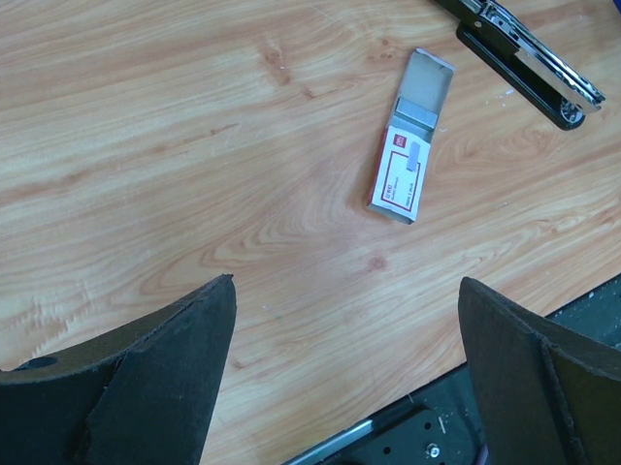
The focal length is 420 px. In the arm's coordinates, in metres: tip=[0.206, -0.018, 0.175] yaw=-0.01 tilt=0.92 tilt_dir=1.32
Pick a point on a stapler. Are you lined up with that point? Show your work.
Stapler: at (498, 38)
Going straight down, the gripper lands at: (277, 257)
Offset right in the picture: about 0.175 m
Offset up in the picture: about 0.181 m
Picture right, in the arm's axes = (cos(yaw), sin(yaw)) = (cos(-0.01), sin(-0.01)) = (1.000, -0.010)
Picture up, in the arm's axes = (-sin(yaw), cos(yaw)) = (0.010, 1.000)
Move = offset right * picture right + offset up * picture up = 0.175 * (1.000, -0.010) + 0.181 * (0.010, 1.000) = (0.177, 0.179) m
Goal = tip + move = (0.206, -0.018) + (0.177, 0.179) = (0.383, 0.161) m
Length of the move = sqrt(0.177^2 + 0.179^2) = 0.252 m
Lined up (within 0.02 m)? 0.252 >= 0.02, so no
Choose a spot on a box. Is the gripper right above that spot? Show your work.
Box: at (429, 73)
Going straight down, the gripper lands at: (277, 257)
Offset right in the picture: about 0.122 m
Offset up in the picture: about 0.151 m
Picture right, in the arm's axes = (cos(yaw), sin(yaw)) = (cos(-0.01), sin(-0.01)) = (1.000, -0.010)
Picture up, in the arm's axes = (-sin(yaw), cos(yaw)) = (0.010, 1.000)
Move = offset right * picture right + offset up * picture up = 0.122 * (1.000, -0.010) + 0.151 * (0.010, 1.000) = (0.124, 0.150) m
Goal = tip + move = (0.206, -0.018) + (0.124, 0.150) = (0.330, 0.132) m
Length of the move = sqrt(0.124^2 + 0.150^2) = 0.195 m
Lined up (within 0.02 m)? 0.195 >= 0.02, so no
